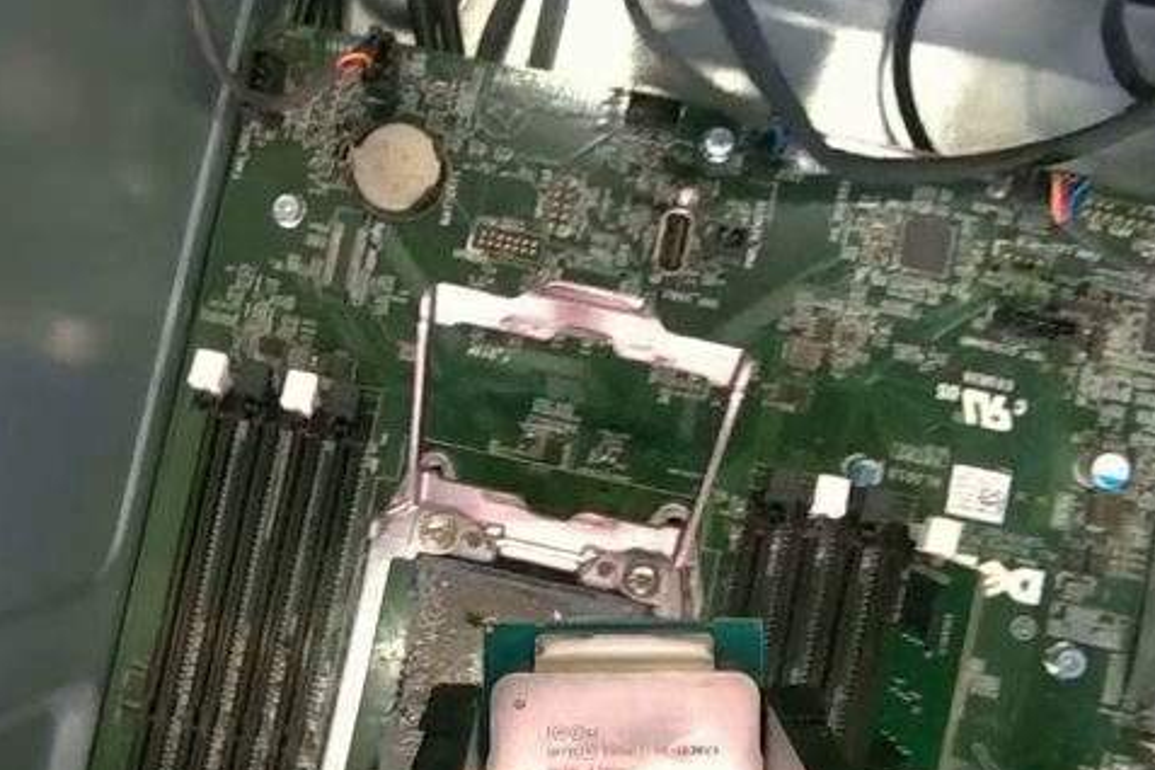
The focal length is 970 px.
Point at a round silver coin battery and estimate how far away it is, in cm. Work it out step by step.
Pixel: (395, 165)
Opposite edges: (375, 126), (419, 215)
Apparent span = sqrt((419 - 375)^2 + (215 - 126)^2) = 99 px
Physical span: about 2.3 cm
Depth = focal length * physical span / apparent span = 970 * 2.3 / 99 = 22.5 cm
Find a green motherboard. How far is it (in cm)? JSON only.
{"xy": [889, 318], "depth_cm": 22.0}
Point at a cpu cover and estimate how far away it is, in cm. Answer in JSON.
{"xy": [577, 308], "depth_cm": 22.0}
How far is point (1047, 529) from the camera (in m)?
0.22
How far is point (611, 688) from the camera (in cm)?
15.2
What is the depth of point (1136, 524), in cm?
21.6
